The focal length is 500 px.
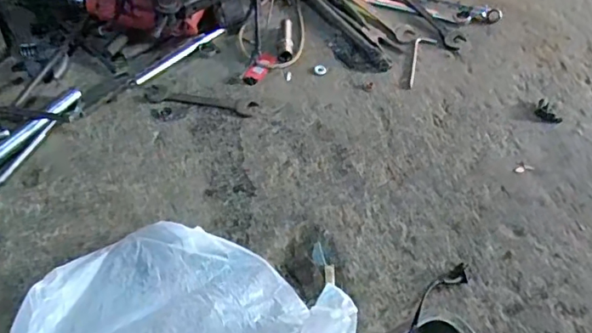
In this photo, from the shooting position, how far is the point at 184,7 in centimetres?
69.8

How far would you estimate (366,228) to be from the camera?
2.043ft

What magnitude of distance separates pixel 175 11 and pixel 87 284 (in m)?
0.386

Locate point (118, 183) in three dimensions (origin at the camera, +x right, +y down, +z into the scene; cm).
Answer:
(-22.4, 2.2, 63.3)

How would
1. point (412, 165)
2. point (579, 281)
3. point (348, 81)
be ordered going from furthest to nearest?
point (348, 81) → point (412, 165) → point (579, 281)

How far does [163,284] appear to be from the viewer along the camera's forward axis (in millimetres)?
529

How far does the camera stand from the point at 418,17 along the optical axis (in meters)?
0.847

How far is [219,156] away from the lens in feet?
2.186

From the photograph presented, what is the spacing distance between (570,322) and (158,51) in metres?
0.665

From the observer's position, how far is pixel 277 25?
82.3 cm

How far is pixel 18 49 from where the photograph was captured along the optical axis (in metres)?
0.736

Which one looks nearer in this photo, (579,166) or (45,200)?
(45,200)

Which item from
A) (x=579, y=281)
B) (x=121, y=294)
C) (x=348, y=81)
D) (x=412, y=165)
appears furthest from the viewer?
(x=348, y=81)

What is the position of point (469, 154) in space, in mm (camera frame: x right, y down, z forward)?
(242, -17, 702)

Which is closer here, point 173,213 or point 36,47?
point 173,213

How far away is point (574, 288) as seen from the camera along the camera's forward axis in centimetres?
59.4

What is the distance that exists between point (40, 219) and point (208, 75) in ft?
1.001

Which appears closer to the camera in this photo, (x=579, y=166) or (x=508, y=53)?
(x=579, y=166)

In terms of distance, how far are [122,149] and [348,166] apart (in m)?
0.301

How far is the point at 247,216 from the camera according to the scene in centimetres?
62.2

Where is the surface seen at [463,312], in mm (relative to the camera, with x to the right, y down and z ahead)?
(189, 165, 569)

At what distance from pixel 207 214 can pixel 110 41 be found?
31.6 cm

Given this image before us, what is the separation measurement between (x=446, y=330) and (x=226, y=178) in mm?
317
